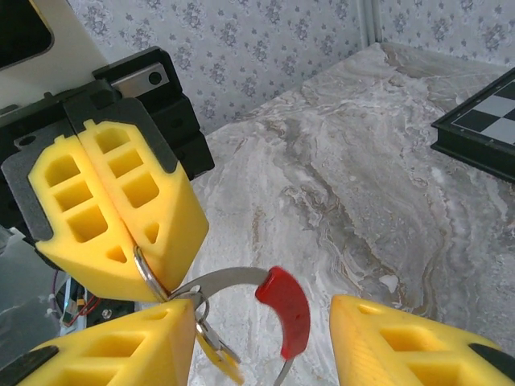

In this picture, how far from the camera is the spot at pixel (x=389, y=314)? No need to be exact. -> about 8 centimeters
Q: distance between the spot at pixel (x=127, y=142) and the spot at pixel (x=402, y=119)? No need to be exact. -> about 53 centimeters
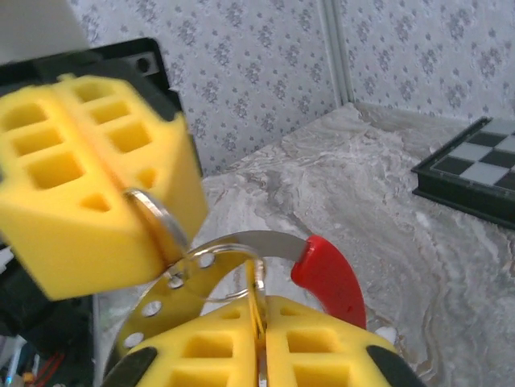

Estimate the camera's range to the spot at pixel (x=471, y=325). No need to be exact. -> about 30 centimeters
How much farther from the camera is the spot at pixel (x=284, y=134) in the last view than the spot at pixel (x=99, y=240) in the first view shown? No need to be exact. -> 76 centimeters
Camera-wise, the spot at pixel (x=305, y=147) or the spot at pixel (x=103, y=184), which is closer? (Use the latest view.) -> the spot at pixel (x=103, y=184)
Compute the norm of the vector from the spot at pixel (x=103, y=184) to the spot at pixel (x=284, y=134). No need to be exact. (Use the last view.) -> about 81 centimeters
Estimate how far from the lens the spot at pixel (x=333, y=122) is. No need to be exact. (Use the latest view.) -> about 77 centimeters
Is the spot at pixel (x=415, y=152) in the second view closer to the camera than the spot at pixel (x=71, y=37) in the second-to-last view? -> no
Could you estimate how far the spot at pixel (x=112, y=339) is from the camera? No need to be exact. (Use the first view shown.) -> about 7 centimeters
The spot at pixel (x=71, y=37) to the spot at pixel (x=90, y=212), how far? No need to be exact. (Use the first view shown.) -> about 7 centimeters
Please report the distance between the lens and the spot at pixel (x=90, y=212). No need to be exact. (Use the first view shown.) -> about 10 centimeters
